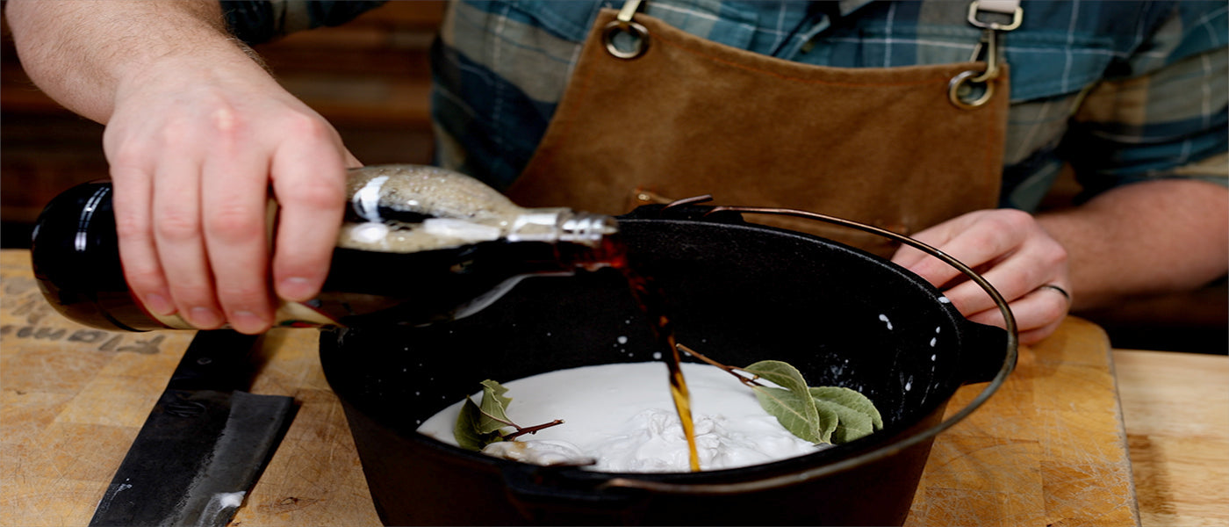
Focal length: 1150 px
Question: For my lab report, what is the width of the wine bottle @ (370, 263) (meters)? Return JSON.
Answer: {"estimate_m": 0.077}

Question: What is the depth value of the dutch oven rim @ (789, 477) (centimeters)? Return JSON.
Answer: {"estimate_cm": 50.6}

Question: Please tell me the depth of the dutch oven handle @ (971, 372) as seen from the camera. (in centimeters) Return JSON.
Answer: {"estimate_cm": 61.4}

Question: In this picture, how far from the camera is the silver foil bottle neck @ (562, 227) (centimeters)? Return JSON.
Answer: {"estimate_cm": 56.4}

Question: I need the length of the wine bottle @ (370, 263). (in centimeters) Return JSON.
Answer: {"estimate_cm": 29.6}

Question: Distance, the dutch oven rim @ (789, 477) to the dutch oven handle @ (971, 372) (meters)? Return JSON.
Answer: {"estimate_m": 0.161}

